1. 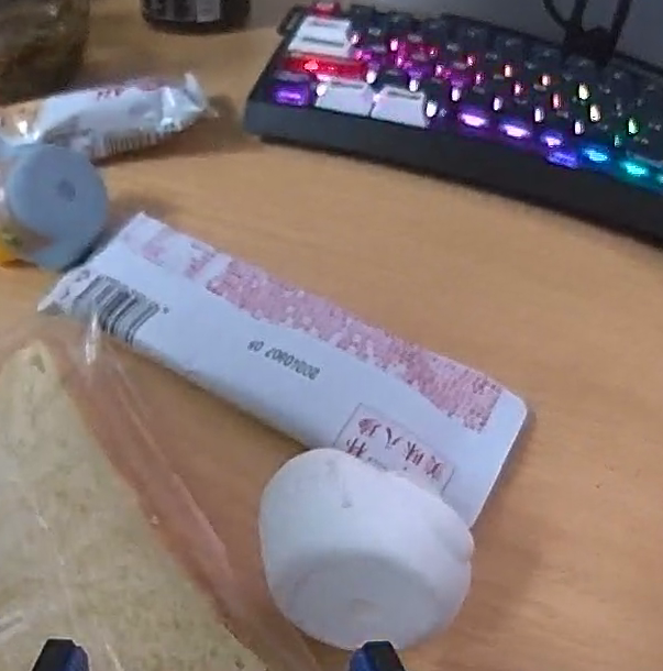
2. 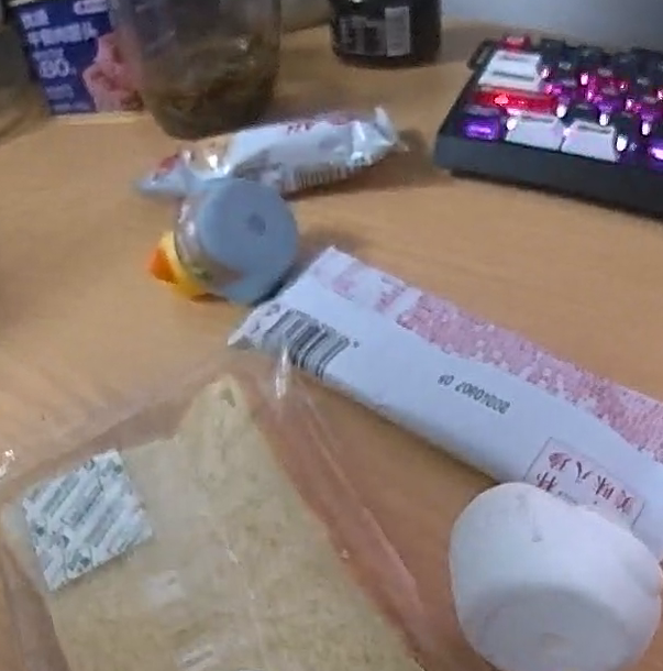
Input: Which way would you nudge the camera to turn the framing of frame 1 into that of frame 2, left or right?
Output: left
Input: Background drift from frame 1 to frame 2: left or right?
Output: right
